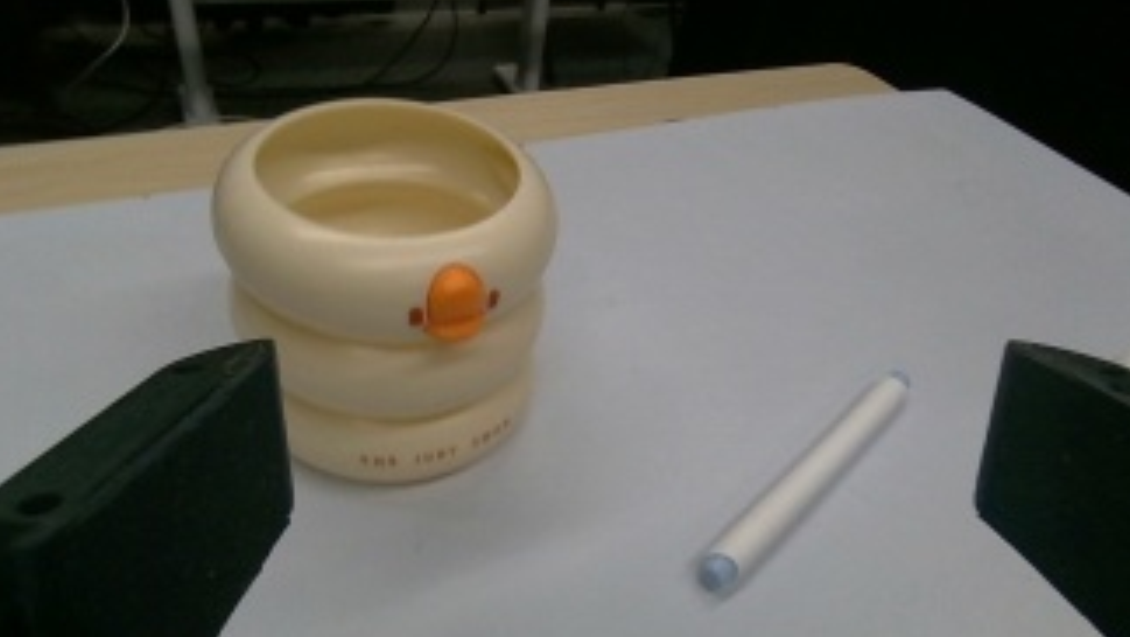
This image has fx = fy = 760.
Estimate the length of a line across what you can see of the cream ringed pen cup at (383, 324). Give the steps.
Actual size: about 12.7 cm
Opposite edges: (383, 103), (383, 481)
Apparent size = 481 - 103 = 378 px
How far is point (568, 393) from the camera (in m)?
0.309
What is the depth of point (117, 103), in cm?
154.4
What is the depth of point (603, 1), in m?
2.297
